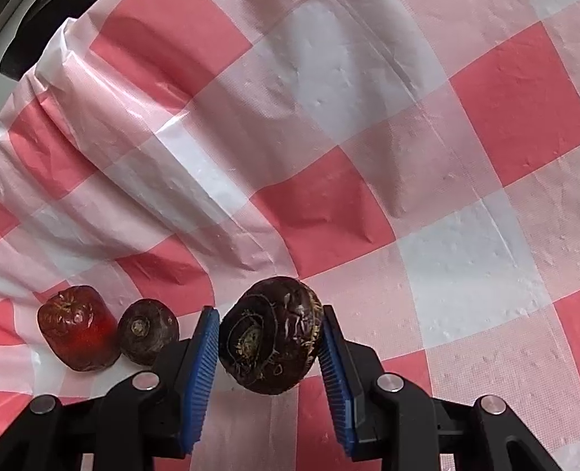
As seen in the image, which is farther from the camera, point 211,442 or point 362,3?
point 211,442

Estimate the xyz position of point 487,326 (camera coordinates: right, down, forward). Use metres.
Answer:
(0.078, 0.035, 0.118)

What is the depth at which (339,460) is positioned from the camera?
0.112 metres

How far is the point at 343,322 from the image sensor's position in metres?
0.155

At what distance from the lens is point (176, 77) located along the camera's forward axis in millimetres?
132

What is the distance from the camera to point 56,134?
0.479ft

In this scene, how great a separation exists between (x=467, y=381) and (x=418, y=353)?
0.081ft

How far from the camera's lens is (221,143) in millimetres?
152

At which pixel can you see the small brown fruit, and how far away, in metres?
(149, 331), 0.187 metres

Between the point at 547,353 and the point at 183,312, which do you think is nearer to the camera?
the point at 547,353

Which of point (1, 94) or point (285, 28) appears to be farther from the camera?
point (1, 94)

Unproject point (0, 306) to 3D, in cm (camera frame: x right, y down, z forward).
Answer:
(-28.3, 7.2, 24.9)

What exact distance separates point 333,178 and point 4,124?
189mm

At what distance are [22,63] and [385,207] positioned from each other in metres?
0.486

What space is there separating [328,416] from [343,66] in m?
0.138

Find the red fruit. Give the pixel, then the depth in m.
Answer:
[79, 328], 0.188 m

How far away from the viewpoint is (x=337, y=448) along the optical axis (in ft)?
0.379

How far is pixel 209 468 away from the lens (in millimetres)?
132

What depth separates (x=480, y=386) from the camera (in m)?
0.104

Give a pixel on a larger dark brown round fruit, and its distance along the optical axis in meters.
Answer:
(273, 342), 0.104 meters
